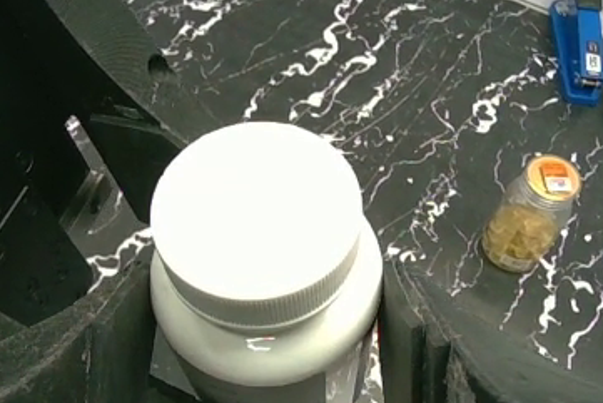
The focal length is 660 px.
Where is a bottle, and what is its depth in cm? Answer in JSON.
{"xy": [268, 256], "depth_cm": 11.4}
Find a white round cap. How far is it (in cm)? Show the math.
Location: (258, 206)
Opposite edges: (155, 250), (361, 199)
Apparent size = √((361 − 155)² + (250 − 199)²) = 212 px
Real size ≈ 3.8 cm
Distance = focal length × real size / apparent size = 660 × 3.8 / 212 = 11.8 cm
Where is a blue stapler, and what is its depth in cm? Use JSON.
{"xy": [573, 14], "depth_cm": 65.5}
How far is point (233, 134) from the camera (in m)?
0.129
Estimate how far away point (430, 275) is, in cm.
51.8
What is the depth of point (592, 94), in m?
0.628
